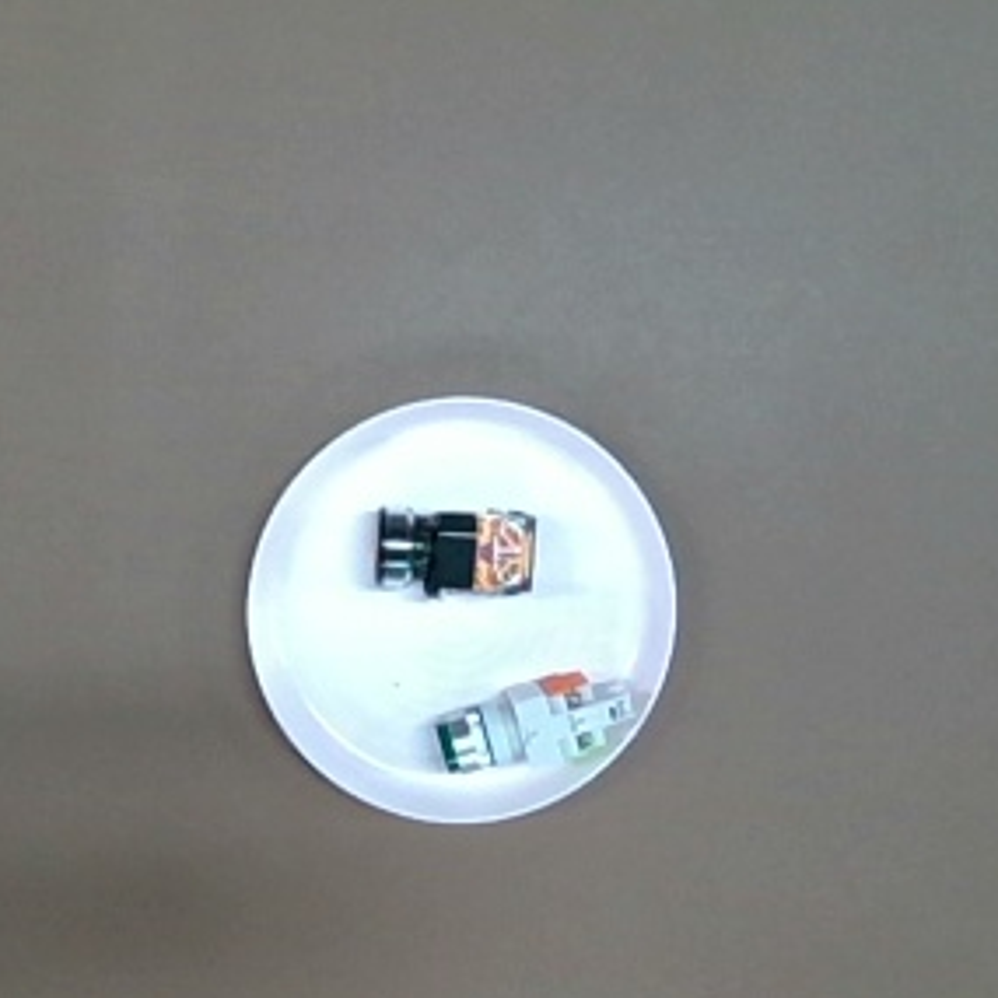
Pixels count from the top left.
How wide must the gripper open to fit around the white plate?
7.2in
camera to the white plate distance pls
23.8in
